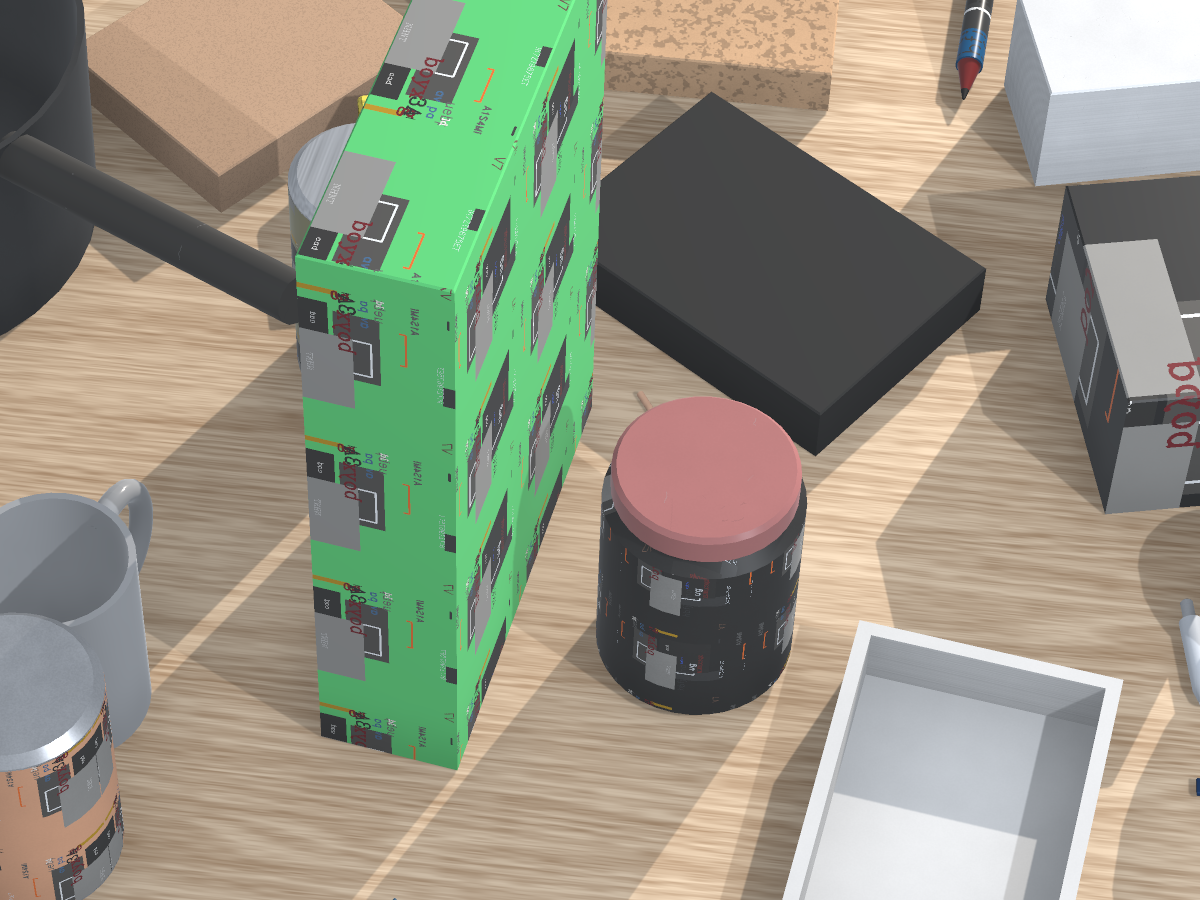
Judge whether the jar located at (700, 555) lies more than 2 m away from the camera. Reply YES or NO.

NO.

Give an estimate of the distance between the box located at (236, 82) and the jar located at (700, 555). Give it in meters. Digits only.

0.41

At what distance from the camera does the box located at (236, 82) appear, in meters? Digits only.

1.75

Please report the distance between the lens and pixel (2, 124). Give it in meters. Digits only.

1.76

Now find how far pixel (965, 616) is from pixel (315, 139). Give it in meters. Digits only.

0.34

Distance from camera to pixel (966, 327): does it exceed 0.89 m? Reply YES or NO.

YES.

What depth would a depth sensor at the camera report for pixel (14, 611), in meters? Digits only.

1.55

